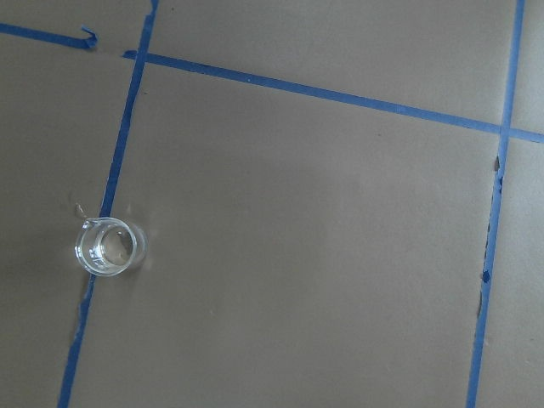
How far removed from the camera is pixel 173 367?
386 millimetres

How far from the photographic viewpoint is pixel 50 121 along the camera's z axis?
39.4 cm

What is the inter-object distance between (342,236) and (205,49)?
9.59 inches

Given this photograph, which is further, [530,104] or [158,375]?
[530,104]

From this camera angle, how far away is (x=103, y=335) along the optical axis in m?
0.382

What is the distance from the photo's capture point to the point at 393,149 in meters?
0.423

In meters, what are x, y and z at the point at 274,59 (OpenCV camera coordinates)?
(0.001, -0.153, 0.419)

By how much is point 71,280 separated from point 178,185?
13.8 centimetres

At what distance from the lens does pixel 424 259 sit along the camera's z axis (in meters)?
0.416

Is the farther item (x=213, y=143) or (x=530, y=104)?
(x=530, y=104)

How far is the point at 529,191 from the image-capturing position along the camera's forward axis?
433 mm

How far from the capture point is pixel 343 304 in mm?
405

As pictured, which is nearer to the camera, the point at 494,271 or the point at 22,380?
the point at 22,380

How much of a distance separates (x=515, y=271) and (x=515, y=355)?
0.089 m

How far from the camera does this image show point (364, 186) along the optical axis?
0.417 metres

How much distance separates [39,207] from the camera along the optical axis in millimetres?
386

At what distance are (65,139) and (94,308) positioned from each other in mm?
171

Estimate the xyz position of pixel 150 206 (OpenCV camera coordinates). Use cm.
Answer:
(-12.3, 0.4, 39.6)

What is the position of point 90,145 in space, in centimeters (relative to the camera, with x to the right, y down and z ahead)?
(-18.4, -5.7, 39.5)

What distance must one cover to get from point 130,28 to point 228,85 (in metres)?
0.117

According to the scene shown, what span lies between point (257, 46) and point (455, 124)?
231 mm
